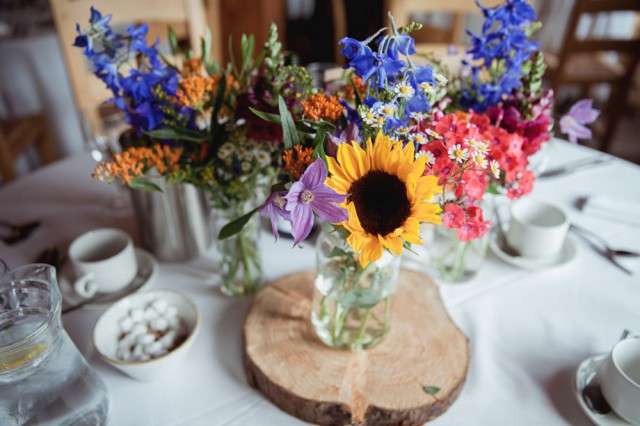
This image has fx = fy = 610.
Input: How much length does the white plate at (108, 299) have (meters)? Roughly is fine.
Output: 0.12 meters
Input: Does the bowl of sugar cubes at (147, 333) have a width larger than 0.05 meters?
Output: yes
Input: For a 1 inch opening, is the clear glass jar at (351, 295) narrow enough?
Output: no
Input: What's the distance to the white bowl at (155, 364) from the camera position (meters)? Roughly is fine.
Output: 0.61 meters
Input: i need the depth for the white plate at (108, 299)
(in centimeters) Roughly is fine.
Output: 72 centimeters
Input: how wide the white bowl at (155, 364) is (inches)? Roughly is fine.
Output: 4 inches
